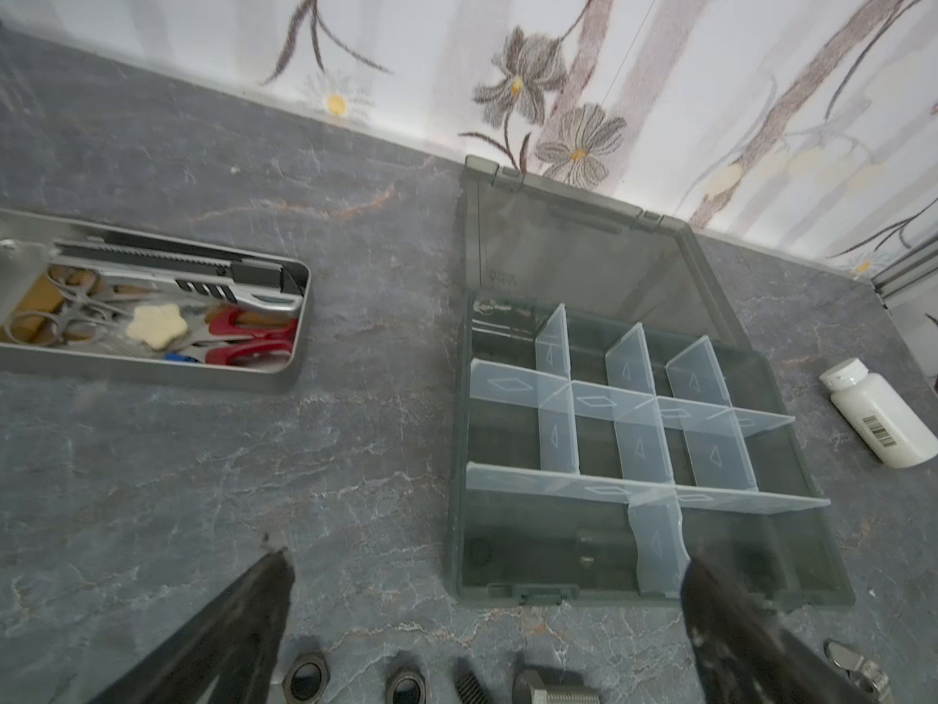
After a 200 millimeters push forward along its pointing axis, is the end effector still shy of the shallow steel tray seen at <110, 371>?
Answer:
Nope.
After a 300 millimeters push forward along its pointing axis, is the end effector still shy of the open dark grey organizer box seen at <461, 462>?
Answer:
Nope.
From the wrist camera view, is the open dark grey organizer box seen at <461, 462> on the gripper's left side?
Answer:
Yep.
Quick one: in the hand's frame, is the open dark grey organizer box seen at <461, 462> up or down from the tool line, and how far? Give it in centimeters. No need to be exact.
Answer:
In the tool frame, the vertical correction needed to align with the open dark grey organizer box seen at <461, 462> is 8 centimeters down.
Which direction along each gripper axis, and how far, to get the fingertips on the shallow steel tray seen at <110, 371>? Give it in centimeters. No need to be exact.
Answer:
In the end effector's own frame, reaching the shallow steel tray seen at <110, 371> takes a move of 22 centimeters to the left, 3 centimeters down and 14 centimeters forward.
